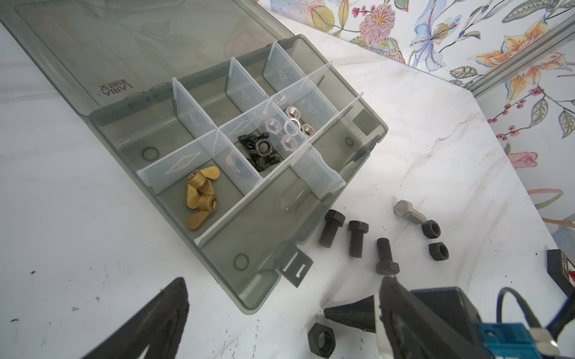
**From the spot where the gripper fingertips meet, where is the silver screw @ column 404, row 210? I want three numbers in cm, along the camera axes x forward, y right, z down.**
[20.9, 18.1, 0.0]

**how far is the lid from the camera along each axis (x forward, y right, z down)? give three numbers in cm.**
[23.4, -20.7, -13.6]

